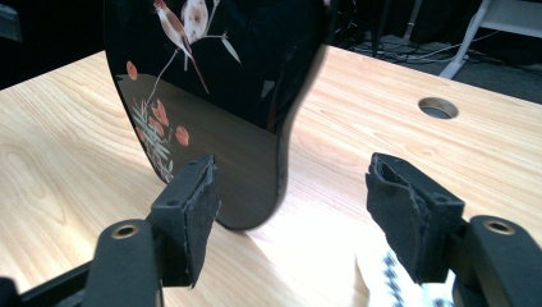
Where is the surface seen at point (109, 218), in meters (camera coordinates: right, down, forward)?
(-0.152, 0.060, 0.261)

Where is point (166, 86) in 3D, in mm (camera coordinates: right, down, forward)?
(-72, -48, 195)

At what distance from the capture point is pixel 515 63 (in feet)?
5.459

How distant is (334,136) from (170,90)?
0.667ft

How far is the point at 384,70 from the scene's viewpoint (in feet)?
1.434

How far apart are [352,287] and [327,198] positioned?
8.3cm

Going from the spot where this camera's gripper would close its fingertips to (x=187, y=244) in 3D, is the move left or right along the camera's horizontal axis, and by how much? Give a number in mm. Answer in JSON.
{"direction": "left", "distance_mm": 29}

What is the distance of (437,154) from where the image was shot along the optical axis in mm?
308

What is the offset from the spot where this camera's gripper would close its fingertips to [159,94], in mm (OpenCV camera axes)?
(-91, -53, 92)

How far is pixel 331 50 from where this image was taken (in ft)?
1.608

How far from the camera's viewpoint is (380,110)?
1.198 ft

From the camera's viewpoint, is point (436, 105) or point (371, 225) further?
point (436, 105)

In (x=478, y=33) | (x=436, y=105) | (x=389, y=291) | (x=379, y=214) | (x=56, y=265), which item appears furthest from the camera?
(x=478, y=33)

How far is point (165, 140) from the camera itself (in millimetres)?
230

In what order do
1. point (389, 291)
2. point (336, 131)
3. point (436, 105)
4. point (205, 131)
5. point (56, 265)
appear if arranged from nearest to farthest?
point (205, 131) → point (389, 291) → point (56, 265) → point (336, 131) → point (436, 105)

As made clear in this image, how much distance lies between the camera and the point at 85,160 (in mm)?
315

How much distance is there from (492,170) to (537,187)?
0.124 ft

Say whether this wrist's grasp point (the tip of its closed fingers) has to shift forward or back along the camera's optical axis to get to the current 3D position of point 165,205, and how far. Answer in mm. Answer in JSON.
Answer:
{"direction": "back", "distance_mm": 46}

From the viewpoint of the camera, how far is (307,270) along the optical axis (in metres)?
0.221

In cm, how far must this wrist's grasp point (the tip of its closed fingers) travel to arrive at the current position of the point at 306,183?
17.5

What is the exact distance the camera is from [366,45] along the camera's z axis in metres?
1.874

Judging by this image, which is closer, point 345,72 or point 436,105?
point 436,105

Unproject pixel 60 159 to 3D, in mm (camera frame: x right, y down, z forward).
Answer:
(-240, 6, 316)

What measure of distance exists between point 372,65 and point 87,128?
1.401ft

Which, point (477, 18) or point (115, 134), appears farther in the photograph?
point (477, 18)

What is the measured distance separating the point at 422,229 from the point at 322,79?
0.379 meters

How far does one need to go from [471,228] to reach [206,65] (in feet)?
0.476
